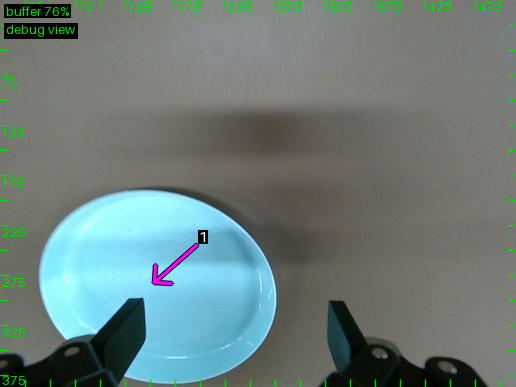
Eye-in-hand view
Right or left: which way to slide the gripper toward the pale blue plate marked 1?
left
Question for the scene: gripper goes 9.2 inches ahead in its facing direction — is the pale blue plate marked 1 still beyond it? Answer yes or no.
no
